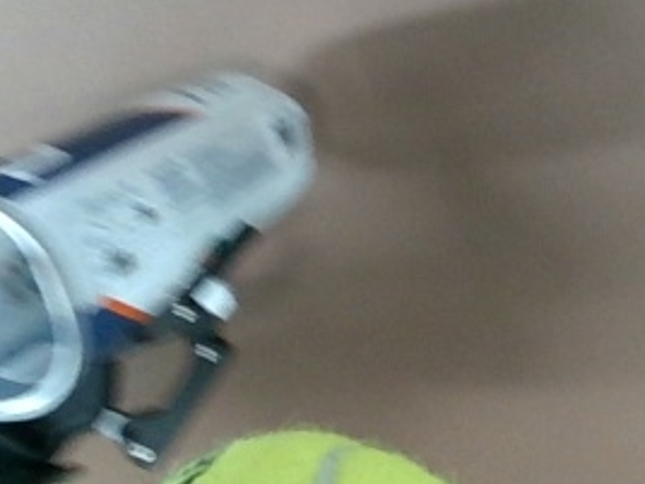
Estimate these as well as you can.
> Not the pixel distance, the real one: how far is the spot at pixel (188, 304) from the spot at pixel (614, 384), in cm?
Best guess: 25.8 cm.
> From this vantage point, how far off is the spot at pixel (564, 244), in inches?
It's about 18.8 in away.
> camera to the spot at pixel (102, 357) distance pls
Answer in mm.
326 mm from the camera.
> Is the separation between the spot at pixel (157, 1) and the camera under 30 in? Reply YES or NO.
YES
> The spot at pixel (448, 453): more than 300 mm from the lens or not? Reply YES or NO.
YES
